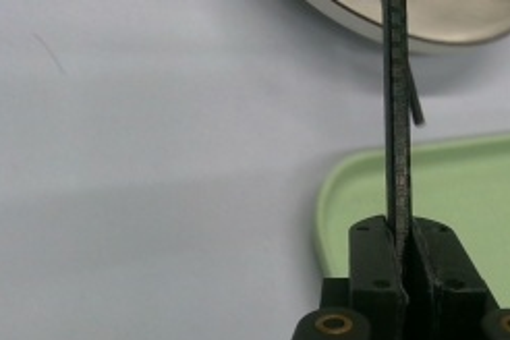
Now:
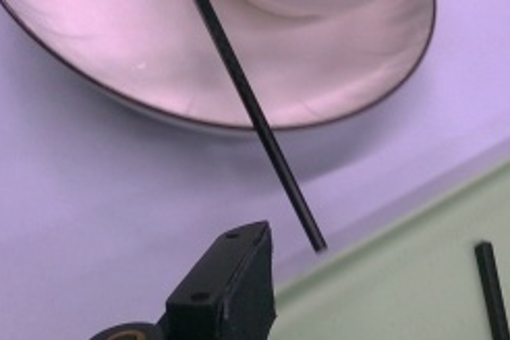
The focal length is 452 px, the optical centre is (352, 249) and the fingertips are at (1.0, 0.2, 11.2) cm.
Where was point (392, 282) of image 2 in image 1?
[453, 193]
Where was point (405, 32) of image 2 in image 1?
[509, 6]
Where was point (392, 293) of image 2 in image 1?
[451, 200]
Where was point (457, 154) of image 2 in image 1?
out of view
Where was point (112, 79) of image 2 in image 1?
out of view
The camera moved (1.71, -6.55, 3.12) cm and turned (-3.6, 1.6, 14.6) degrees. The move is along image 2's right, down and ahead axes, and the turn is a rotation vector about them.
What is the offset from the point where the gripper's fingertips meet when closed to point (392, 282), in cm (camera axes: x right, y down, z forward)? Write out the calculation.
In image 1: (453, 193)
Lens distortion: small
Without the rotation = (453, 193) rotated by (3.6, -1.6, -14.6) degrees = (420, 142)
Parallax in y = 142 - 282 = -140 px
Pixels from centre = 142 - 249 = -107 px
Depth = (focal length * move down - pixels from centre * move ahead) / parallax = (452 * (-6.55) - (-107) * 3.12) / (-140) = (-2960.6 - (-333.84)) / (-140) = -2626.76 / (-140) = 18.8 cm
Right of the camera = (x - centre x) * depth / focal length = (392 - 352) * 18.8 / 452 = 1.7 cm
Down from the camera = (y - centre y) * depth / focal length = (282 - 249) * 18.8 / 452 = 1.4 cm
Offset = (right, down, depth) - fingertips = (1.7, 1.4, 18.8) - (1.0, 0.2, 11.2) = (0.7, 1.2, 7.6) cm
Between the fingers? no
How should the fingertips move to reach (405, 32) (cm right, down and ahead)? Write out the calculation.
In image 1: (509, 6)
Lens distortion: small
Without the rotation = (509, 6) rotated by (3.6, -1.6, -14.6) degrees = (429, -61)
Parallax in y = -61 - 32 = -93 px
Pixels from centre = -61 - 249 = -310 px
Depth = (focal length * move down - pixels from centre * move ahead) / parallax = (452 * (-6.55) - (-310) * 3.12) / (-93) = (-2960.6 - (-967.2)) / (-93) = -1993.4 / (-93) = 21.4 cm
Right of the camera = (x - centre x) * depth / focal length = (405 - 352) * 21.4 / 452 = 2.5 cm
Down from the camera = (y - centre y) * depth / focal length = (32 - 249) * 21.4 / 452 = -10.3 cm
Offset = (right, down, depth) - fingertips = (2.5, -10.3, 21.4) - (1.0, 0.2, 11.2) = (1.5, -10.5, 10.2) cm
Between the fingers? no
